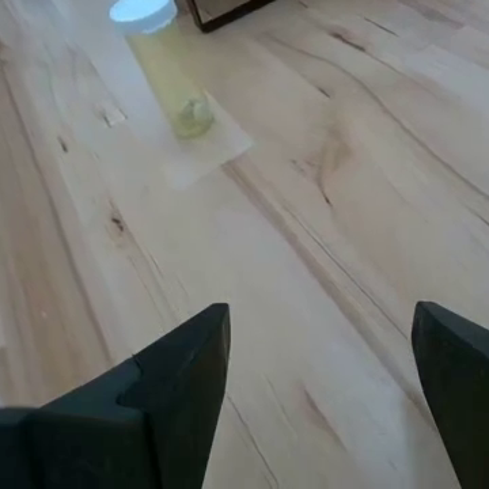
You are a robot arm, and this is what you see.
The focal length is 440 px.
Moving straight along its axis, the tool tip reaches the level of the pale yellow bottle after 10 cm.
To grasp the pale yellow bottle, the jaws have to slide left.
To bring the jaws onto the pale yellow bottle vertically in the wrist view, the gripper should travel 7 cm up.
